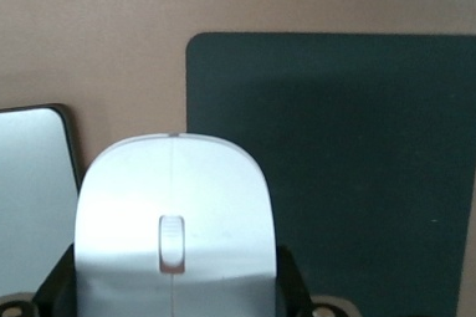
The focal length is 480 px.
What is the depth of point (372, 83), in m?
0.27
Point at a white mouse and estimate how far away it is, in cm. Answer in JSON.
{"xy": [175, 261], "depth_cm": 13.2}
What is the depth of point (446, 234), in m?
0.28
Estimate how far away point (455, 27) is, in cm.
25.6
